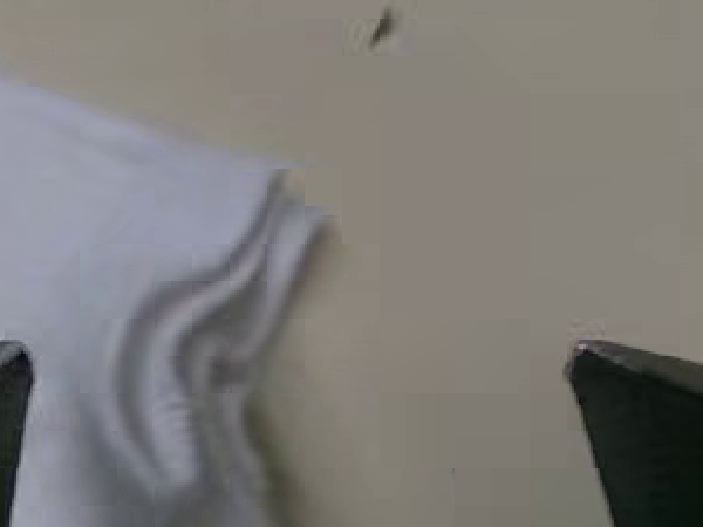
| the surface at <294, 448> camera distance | 5.1 inches |
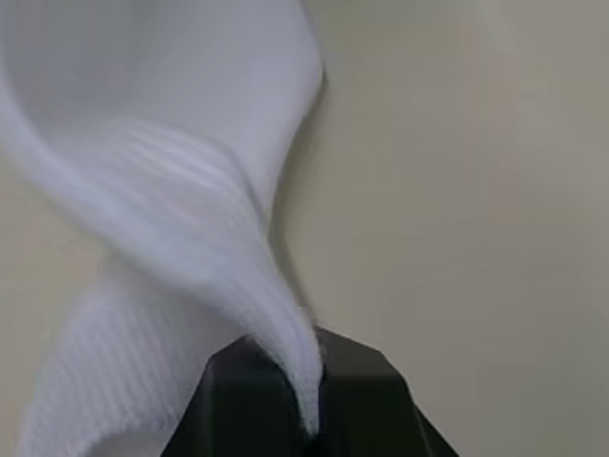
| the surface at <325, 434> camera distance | 2.8 inches |
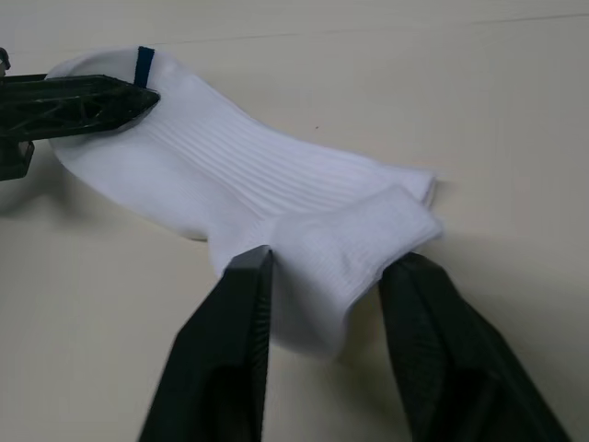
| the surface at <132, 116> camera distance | 7.5 inches |
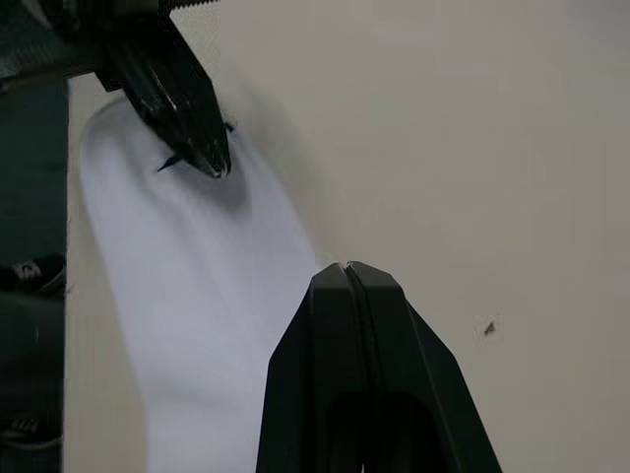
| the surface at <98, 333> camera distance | 5.8 inches |
